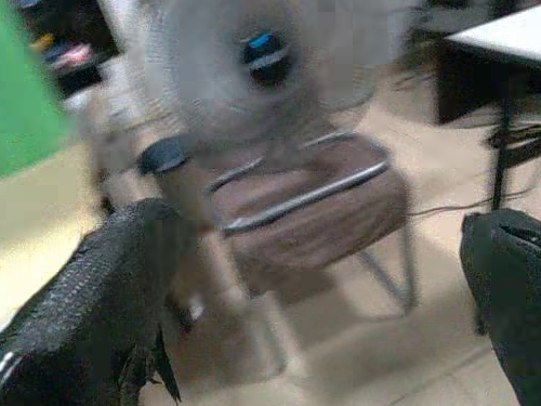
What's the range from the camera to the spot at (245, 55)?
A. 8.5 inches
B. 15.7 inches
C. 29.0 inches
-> C
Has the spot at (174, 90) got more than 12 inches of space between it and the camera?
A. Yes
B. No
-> A
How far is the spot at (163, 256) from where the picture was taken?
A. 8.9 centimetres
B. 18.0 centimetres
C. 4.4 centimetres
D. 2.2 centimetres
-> A
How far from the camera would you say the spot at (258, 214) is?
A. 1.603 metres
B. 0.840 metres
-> B
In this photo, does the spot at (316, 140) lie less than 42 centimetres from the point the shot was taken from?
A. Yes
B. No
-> B
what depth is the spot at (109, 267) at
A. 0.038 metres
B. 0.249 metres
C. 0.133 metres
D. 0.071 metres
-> D
